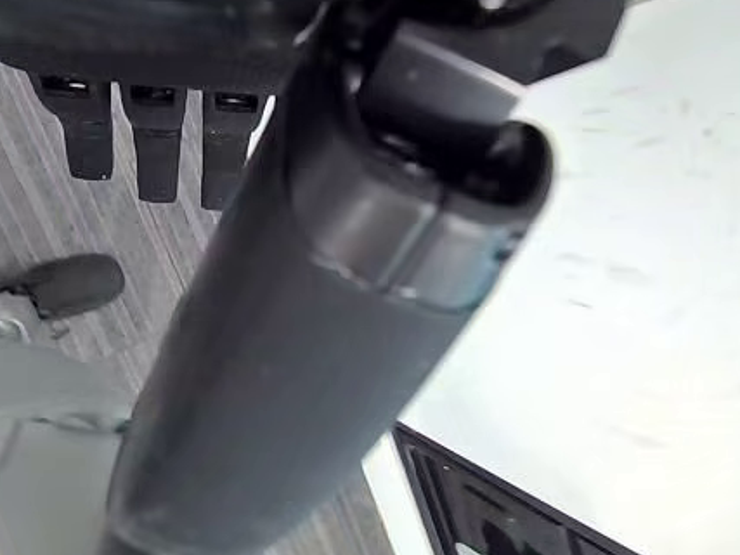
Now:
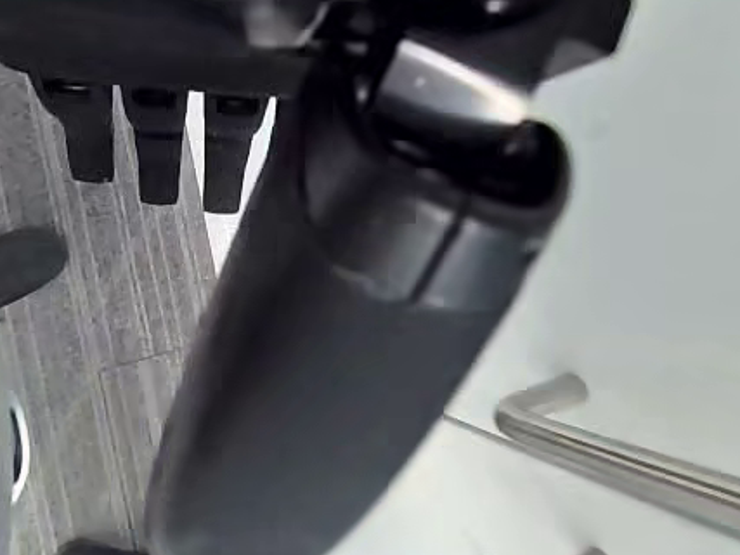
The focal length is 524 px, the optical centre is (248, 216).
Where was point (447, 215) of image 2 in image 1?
moved
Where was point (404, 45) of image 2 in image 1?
moved
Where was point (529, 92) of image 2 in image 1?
on the gripper
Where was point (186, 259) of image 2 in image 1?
hidden
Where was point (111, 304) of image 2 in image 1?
hidden
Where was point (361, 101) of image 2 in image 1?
on the gripper
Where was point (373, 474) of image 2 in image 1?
on the gripper
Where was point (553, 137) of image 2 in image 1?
on the gripper
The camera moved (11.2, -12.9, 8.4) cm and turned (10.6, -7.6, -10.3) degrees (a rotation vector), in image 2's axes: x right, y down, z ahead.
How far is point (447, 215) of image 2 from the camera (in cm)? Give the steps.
Match in image 1: it moved, so can't triangulate
Estimated depth ≈ 5.2 cm
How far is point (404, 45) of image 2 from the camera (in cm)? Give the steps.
Match in image 1: it moved, so can't triangulate
Estimated depth ≈ 5.4 cm
